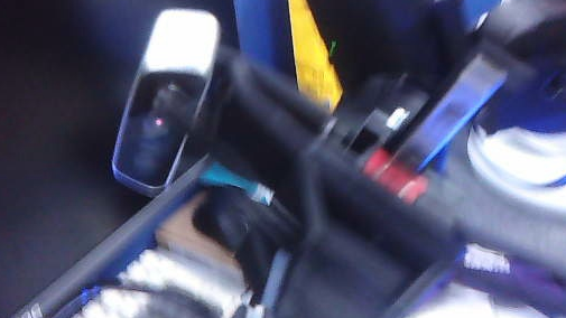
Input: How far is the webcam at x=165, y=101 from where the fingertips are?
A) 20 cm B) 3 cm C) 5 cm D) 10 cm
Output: D
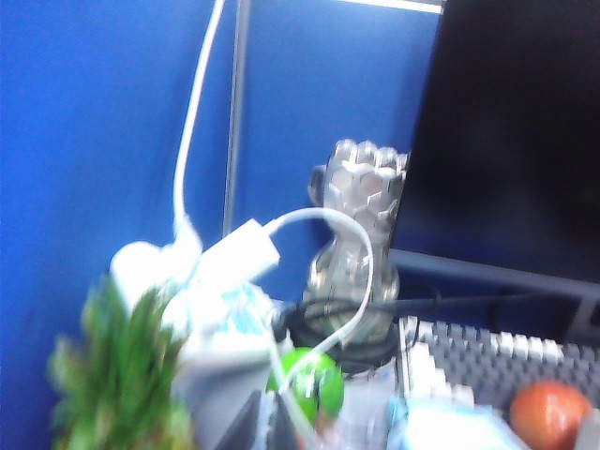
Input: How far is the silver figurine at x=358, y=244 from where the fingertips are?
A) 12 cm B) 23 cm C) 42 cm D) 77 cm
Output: C
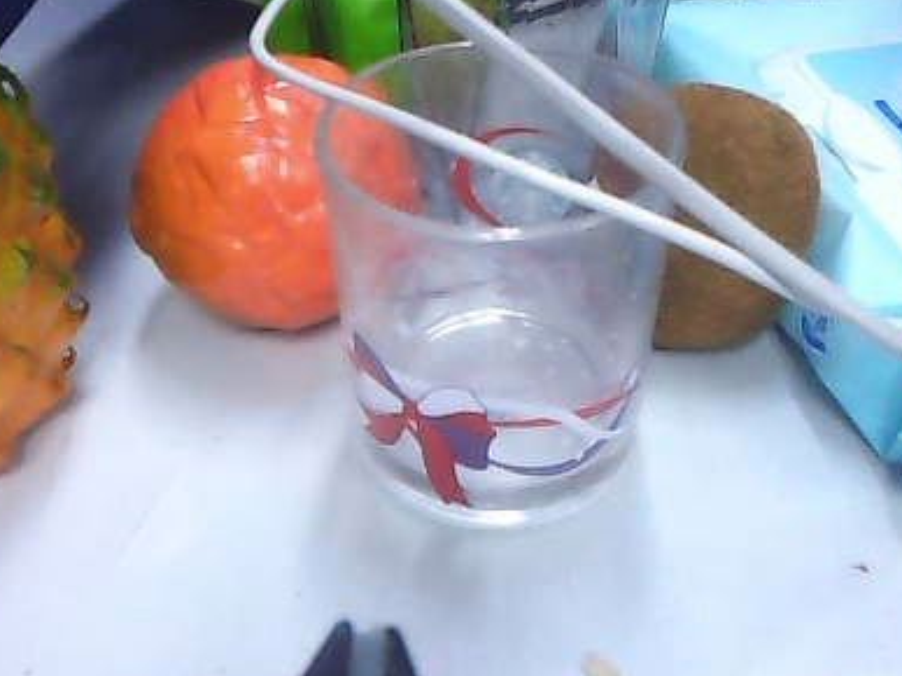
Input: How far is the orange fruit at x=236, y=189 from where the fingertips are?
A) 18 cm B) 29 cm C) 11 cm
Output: A
